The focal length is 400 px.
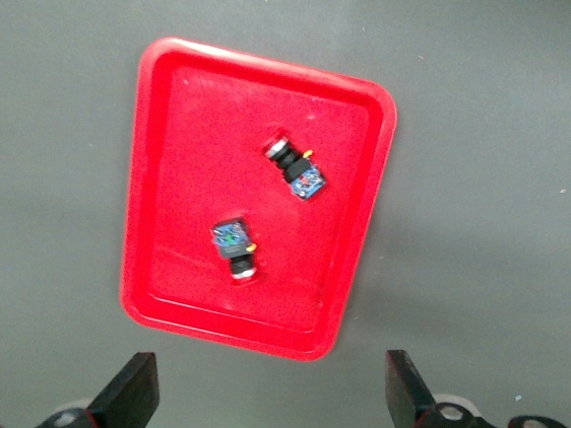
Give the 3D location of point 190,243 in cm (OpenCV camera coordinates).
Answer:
(-11.5, 3.7, 48.1)

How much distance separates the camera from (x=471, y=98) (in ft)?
1.35

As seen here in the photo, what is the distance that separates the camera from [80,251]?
0.50 metres

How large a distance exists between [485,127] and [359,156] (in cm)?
13.7

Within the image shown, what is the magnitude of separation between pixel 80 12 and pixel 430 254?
0.46 m

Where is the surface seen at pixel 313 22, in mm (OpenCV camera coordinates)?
(29, -194, 405)

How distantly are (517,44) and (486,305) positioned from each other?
0.29m

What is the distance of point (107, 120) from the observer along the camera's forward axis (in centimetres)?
45.0

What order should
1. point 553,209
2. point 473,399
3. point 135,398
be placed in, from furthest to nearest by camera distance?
point 473,399 > point 553,209 > point 135,398

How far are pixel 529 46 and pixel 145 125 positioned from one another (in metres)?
0.40

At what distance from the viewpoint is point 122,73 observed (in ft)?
1.43

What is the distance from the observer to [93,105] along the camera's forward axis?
447 millimetres

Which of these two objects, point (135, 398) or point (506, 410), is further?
point (506, 410)

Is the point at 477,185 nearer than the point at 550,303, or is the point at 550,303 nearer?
the point at 477,185

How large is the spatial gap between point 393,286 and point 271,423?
26.7 cm

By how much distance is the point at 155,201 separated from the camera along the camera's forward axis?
467 mm

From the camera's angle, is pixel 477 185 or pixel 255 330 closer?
pixel 477 185

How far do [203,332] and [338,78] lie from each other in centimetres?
33.2

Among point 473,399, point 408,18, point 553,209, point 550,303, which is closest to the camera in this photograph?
point 408,18

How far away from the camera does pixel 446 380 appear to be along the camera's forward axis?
50.3 centimetres

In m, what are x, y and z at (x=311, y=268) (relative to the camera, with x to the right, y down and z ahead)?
(0.032, 0.066, 0.476)

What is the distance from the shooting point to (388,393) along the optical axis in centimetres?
14.3

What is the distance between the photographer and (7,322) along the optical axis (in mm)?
533
